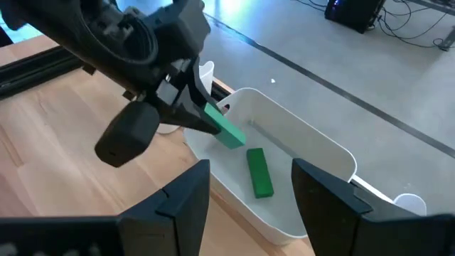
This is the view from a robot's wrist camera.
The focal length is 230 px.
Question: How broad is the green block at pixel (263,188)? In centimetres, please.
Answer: Around 2.8 centimetres.

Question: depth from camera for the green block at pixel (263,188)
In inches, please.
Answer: Around 12.8 inches.

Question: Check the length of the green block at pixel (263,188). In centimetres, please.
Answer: Around 7.6 centimetres.

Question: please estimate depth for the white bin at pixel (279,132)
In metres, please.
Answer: Around 0.370 metres.

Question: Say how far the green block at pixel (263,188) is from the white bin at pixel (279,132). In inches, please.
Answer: Around 3.7 inches.

